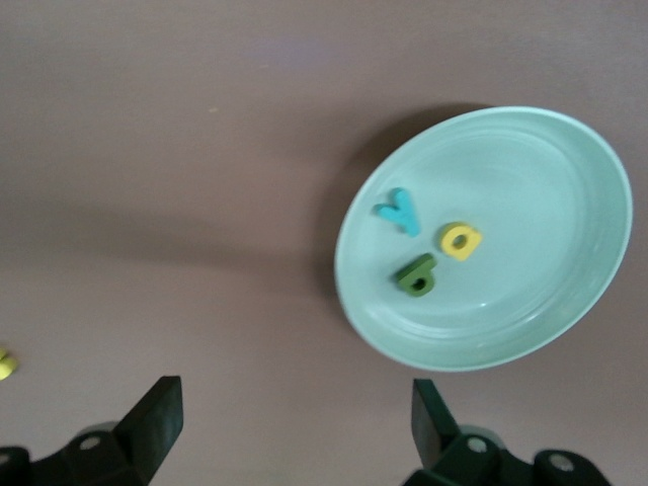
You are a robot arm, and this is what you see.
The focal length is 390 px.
Relative to the jaws, the side-to-side position of the blue plate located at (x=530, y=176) is 5.8 inches right.
The gripper's remaining advance to be level with the blue plate is 4.1 inches.
The gripper's vertical error to the blue plate, expressed in its own frame, is 3.7 inches up.
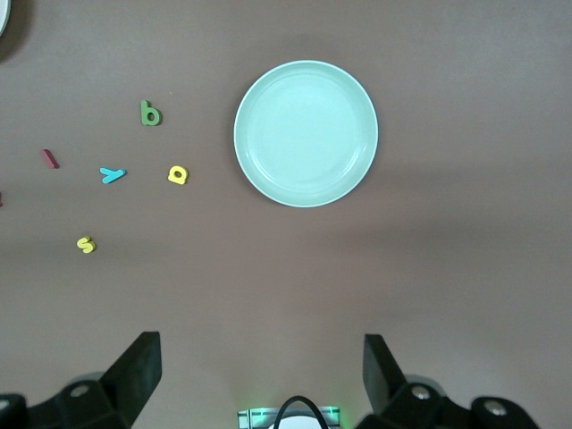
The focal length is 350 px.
Relative to the jaws, the side-to-side position of the blue plate located at (x=307, y=121) is 1.6 inches right.
The gripper's remaining advance to be level with the blue plate located at (x=307, y=121) is 13.5 inches.
The gripper's vertical error to the blue plate located at (x=307, y=121), expressed in its own frame, is 6.1 inches up.
